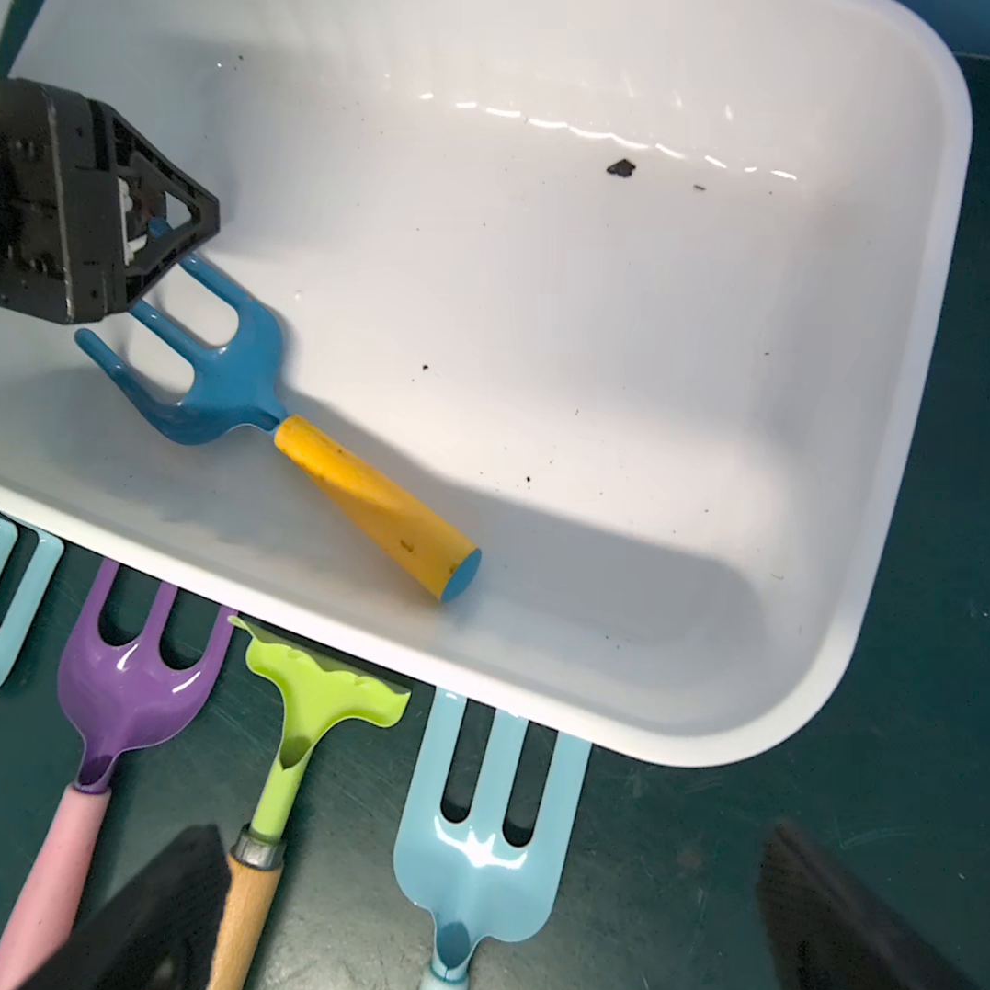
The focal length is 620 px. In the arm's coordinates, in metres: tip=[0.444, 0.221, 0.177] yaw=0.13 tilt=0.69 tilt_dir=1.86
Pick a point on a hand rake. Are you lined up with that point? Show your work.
Hand rake: pixel (237, 373)
Going straight down, the gripper lands at: (530, 755)
Gap right in the image: about -0.130 m
Gap up in the image: about 0.153 m
Image right, in the arm's axes = (cos(yaw), sin(yaw)) = (cos(0.13), sin(0.13)) = (0.992, 0.130)
Image up, in the arm's axes = (-sin(yaw), cos(yaw)) = (-0.130, 0.992)
Move = gap right * image right + gap up * image up = -0.130 * (0.992, 0.130) + 0.153 * (-0.130, 0.992) = (-0.149, 0.135) m
Target = tip + move = (0.444, 0.221) + (-0.149, 0.135) = (0.295, 0.356) m
Distance to move = sqrt((-0.149)^2 + 0.135^2) = 0.201 m
Lined up (within 0.02 m)? 0.201 >= 0.02, so no
